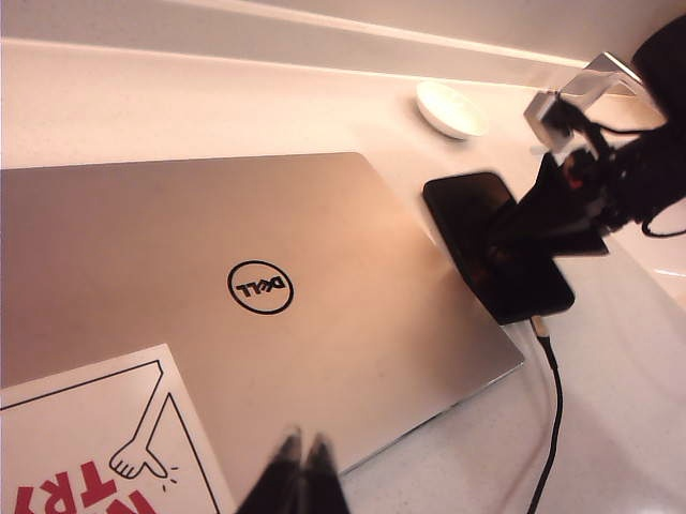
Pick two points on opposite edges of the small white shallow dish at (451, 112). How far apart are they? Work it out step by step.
Actual span ≈ 9.7 cm
Opposite edges: (416, 89), (483, 134)
Span in pixels = √((483 − 416)² + (134 − 89)²) = 81 px
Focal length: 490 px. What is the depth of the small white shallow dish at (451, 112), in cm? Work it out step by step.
Depth = focal length × actual span / span in pixels = 490 × 9.7 / 81 = 58.7 cm
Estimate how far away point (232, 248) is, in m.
0.300
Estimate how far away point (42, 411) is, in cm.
20.1
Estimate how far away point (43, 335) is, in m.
0.221
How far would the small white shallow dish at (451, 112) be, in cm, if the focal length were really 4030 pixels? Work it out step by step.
Depth = focal length × actual span / span in pixels = 4030 × 9.7 / 81 = 482.6 cm
